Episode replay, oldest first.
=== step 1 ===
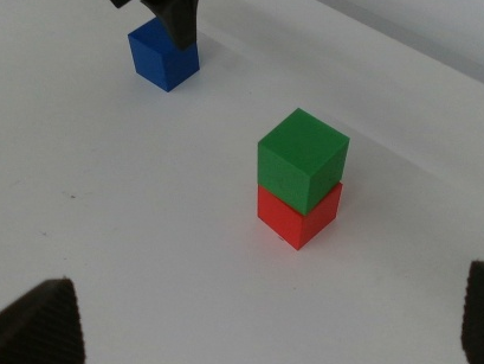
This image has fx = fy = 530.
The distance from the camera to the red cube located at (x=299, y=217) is 16.3 in.
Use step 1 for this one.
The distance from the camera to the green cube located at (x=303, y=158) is 15.0 in.
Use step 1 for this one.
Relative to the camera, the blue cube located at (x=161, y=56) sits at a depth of 21.0 in.
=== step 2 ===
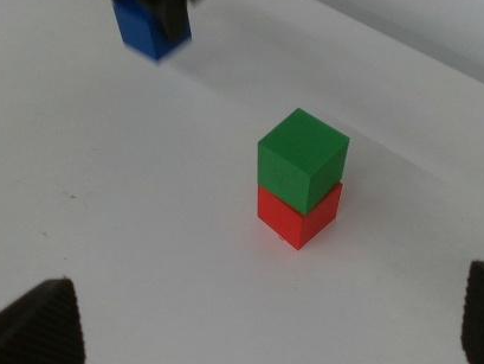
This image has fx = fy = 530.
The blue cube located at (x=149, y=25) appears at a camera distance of 19.9 in.
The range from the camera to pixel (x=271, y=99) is 21.9 in.
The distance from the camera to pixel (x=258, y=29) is 24.5 in.
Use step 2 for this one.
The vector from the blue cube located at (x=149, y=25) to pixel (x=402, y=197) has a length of 11.2 in.
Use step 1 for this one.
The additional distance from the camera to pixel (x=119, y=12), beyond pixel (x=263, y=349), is 9.5 in.
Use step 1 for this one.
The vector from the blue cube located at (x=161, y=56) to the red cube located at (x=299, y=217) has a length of 9.1 in.
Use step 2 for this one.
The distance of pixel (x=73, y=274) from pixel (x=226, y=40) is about 12.5 in.
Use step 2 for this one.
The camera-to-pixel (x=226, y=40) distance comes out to 24.0 in.
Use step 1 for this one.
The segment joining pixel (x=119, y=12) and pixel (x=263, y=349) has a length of 17.2 in.
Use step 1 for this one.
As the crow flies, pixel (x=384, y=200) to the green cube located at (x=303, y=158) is 5.2 in.
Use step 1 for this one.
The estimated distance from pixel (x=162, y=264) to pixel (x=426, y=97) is 12.9 in.
